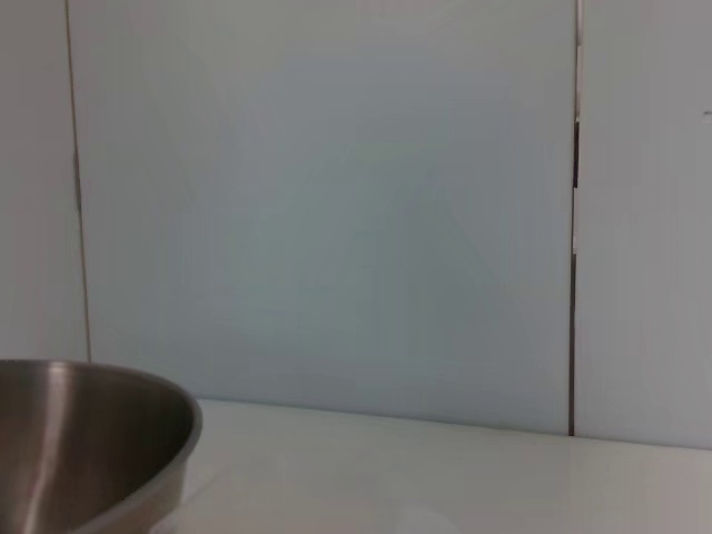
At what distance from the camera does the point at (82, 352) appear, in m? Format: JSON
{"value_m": 0.589}

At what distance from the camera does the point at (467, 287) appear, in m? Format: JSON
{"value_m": 0.459}

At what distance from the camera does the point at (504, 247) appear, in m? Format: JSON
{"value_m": 0.447}

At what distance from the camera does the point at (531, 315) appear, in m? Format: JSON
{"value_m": 0.447}

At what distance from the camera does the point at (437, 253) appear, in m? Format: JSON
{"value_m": 0.464}

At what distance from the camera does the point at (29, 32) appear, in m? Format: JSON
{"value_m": 0.563}

